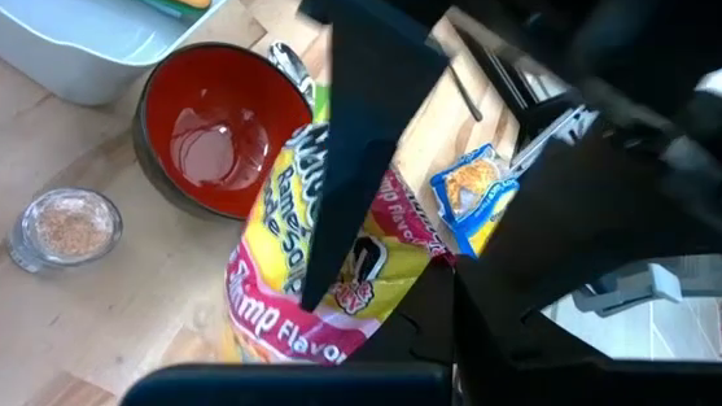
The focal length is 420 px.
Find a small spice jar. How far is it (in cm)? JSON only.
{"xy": [66, 230], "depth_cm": 19.2}
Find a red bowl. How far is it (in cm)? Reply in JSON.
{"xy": [222, 110], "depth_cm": 28.2}
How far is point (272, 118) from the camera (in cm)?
30.1
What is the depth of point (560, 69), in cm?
9.1
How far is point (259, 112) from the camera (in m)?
0.297
